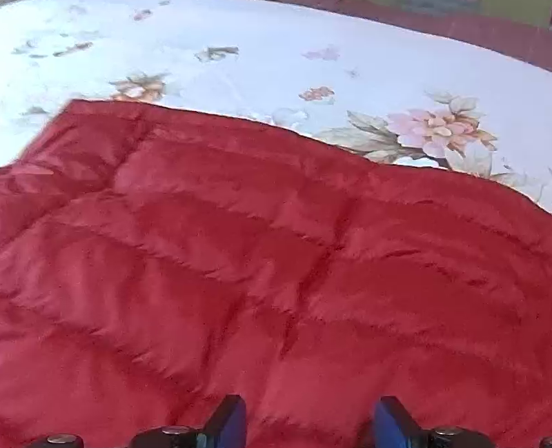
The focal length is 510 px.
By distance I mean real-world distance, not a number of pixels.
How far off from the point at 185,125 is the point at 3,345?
0.643ft

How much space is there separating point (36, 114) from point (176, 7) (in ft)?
1.09

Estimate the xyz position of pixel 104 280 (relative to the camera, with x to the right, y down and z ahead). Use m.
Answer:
(-0.077, 0.024, 0.223)

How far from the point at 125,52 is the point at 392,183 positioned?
1.337 ft

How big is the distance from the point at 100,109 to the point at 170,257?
177mm

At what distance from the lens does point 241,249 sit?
0.25 m

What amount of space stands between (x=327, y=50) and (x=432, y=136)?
211 mm

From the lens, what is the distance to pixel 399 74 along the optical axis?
0.53m

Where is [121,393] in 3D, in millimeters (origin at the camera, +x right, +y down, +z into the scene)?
(-60, 63, 184)

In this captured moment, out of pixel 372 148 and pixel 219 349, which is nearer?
pixel 219 349

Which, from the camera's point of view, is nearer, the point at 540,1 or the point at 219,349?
the point at 219,349

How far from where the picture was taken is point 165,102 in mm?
455

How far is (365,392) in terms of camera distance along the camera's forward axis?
0.607ft

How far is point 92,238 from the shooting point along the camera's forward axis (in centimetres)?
24.6

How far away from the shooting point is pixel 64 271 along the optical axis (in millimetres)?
226

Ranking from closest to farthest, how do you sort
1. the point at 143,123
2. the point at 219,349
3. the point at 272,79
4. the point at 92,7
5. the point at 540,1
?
the point at 219,349, the point at 143,123, the point at 272,79, the point at 92,7, the point at 540,1

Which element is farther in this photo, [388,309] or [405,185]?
[405,185]

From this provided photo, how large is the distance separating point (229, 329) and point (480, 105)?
15.14 inches

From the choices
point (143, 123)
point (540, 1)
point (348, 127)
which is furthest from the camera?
point (540, 1)

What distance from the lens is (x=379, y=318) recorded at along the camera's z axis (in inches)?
8.44

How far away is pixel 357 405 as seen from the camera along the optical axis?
0.595ft

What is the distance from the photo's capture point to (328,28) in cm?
63.4

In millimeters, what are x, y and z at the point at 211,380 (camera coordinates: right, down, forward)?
(-26, 60, 193)
